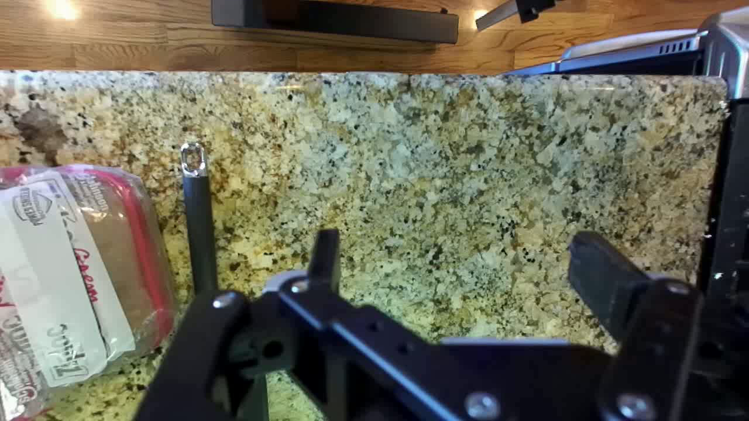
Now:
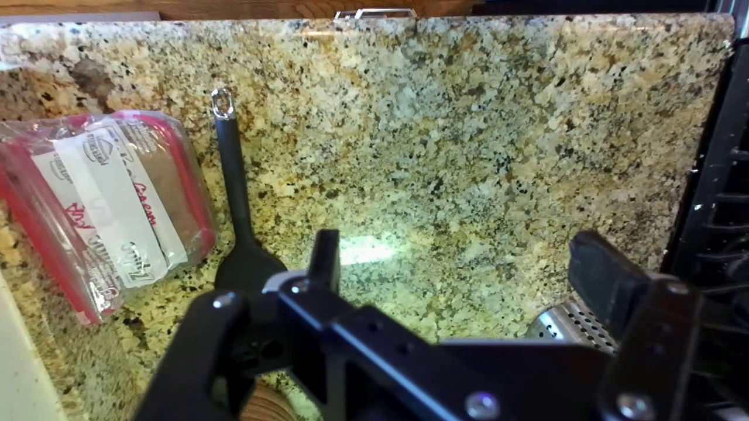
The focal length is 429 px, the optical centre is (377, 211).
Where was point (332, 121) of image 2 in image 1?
[318, 181]
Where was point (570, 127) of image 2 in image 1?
[575, 189]
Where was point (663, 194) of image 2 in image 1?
[678, 262]
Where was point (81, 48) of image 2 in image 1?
[32, 96]
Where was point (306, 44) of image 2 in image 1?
[291, 97]
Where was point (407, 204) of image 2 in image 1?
[403, 276]
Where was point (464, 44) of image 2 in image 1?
[461, 100]
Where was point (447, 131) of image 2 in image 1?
[445, 192]
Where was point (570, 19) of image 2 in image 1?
[566, 77]
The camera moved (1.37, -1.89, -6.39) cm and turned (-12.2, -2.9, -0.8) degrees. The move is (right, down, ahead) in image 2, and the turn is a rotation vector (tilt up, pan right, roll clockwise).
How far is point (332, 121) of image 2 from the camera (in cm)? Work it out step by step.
In image 1: (318, 181)
Lens distortion: small
Corrected for the turn = (318, 181) rotated by (12.2, 2.9, 0.8) degrees = (339, 86)
Disparity in y = 86 - 121 = -35 px
Pixels from centre = 86 - 211 = -125 px
Depth = (focal length * move down - pixels from centre * move ahead) / disparity = (429 * (-1.89) - (-125) * (-6.39)) / (-35) = (-810.81 - 798.75) / (-35) = -1609.56 / (-35) = 46.0 cm
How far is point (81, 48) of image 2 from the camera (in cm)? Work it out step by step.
In image 1: (32, 96)
Lens distortion: small
Corrected for the turn = (32, 96) rotated by (12.2, 2.9, 0.8) degrees = (42, -8)
Disparity in y = -8 - 48 = -56 px
Pixels from centre = -8 - 211 = -219 px
Depth = (focal length * move down - pixels from centre * move ahead) / disparity = (429 * (-1.89) - (-219) * (-6.39)) / (-56) = (-810.81 - 1399.41) / (-56) = -2210.22 / (-56) = 39.5 cm
